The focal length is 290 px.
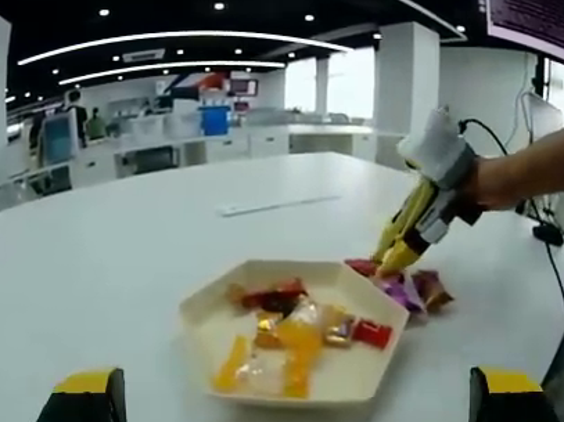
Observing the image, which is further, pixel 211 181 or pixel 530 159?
pixel 211 181

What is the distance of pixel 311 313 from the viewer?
0.257 meters

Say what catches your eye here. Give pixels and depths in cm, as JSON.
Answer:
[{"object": "tray", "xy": [203, 325], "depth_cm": 27.6}]

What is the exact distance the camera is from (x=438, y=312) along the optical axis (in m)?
0.297

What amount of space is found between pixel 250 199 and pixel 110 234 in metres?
0.330

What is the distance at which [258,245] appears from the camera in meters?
0.469

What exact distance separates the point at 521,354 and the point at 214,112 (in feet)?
8.758

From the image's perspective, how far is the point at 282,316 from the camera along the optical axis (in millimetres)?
283

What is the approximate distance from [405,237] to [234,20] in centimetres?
566.7

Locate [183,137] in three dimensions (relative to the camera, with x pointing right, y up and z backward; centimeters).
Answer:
(-86.3, 66.1, -243.3)

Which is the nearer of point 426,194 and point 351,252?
point 426,194

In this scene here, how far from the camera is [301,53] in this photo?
6.296 meters

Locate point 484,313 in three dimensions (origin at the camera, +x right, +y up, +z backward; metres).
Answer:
(0.252, -0.120, -0.285)

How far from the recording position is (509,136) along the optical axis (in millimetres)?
3571

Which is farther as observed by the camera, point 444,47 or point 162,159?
point 444,47

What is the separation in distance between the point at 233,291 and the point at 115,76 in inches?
300.27

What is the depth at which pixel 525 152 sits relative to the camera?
0.246 meters

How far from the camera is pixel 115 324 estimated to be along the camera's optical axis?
27.7cm
